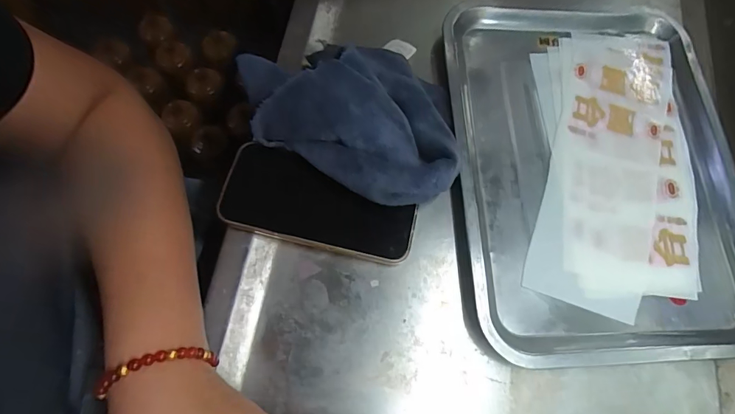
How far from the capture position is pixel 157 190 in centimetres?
29.8

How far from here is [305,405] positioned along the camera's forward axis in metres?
0.304

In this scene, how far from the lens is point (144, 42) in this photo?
0.963 meters

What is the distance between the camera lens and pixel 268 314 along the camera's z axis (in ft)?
1.067

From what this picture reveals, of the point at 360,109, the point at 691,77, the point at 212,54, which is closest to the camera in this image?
the point at 360,109

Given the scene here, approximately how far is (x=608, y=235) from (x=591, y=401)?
0.141 metres

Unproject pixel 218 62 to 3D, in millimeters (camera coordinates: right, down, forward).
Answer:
(-330, -321, 946)

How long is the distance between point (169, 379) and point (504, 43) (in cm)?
41.1

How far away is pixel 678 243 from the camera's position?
365 mm

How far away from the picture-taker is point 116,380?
0.216m

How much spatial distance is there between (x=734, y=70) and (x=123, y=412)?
1.995 ft

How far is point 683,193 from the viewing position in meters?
0.385

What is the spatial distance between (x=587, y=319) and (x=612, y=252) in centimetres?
6.7

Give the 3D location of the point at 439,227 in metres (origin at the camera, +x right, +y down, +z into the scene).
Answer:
(0.063, 0.018, 0.361)

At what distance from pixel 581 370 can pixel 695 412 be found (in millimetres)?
94

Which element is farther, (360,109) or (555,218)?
(555,218)

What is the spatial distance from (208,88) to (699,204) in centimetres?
89.4

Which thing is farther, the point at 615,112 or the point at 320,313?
the point at 615,112

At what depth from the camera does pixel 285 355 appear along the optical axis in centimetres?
31.6

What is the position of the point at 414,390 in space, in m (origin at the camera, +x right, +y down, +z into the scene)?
(0.036, 0.140, 0.313)

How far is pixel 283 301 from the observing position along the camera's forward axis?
0.330 metres

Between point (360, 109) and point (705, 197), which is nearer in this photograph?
point (360, 109)

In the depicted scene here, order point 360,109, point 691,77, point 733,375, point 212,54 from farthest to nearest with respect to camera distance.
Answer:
point 212,54, point 691,77, point 733,375, point 360,109
